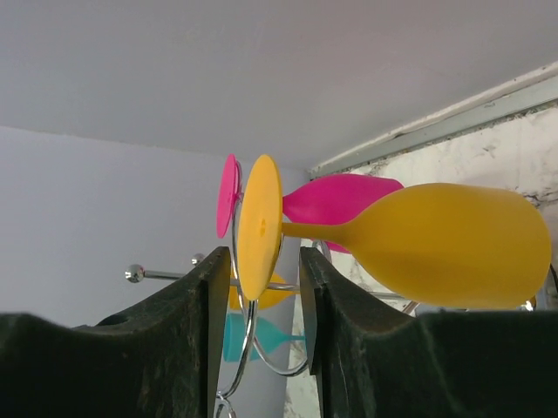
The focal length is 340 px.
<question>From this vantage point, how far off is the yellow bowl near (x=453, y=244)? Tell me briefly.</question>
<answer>Roughly 18.1 centimeters.</answer>
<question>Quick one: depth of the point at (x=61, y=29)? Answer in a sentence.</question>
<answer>The camera is 32.2 centimeters from the point at (x=61, y=29).</answer>
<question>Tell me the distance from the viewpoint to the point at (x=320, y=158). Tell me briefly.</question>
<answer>71.0 centimeters from the camera.</answer>
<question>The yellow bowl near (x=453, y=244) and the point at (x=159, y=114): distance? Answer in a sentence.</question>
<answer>My estimate is 48.3 centimeters.</answer>
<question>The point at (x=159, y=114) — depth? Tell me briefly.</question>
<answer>Estimated at 53.5 centimeters.</answer>
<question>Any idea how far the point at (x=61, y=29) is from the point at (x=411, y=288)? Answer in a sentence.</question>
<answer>My estimate is 37.8 centimeters.</answer>
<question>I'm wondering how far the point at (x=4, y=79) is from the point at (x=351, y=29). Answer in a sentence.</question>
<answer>They're about 46.8 centimeters apart.</answer>
